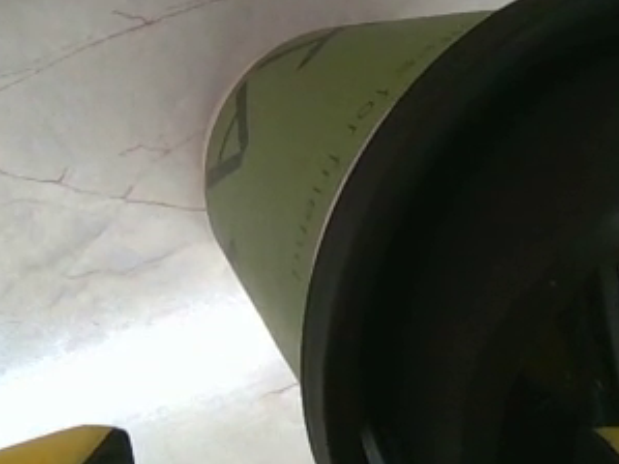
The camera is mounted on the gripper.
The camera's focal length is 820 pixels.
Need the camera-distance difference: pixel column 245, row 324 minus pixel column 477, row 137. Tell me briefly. Something like 118 millimetres.
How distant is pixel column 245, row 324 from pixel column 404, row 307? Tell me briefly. I'd say 120 millimetres.
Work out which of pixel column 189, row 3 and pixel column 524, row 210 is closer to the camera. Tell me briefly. Closer: pixel column 524, row 210
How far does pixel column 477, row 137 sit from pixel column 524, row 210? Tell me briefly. roughly 12 millimetres
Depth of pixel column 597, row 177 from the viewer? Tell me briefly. Roughly 78 millimetres.
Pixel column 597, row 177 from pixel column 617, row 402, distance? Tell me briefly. Roughly 29 millimetres in a straight line.
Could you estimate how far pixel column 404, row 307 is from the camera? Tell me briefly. Approximately 90 millimetres.
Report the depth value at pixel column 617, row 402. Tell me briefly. Looks like 92 millimetres.
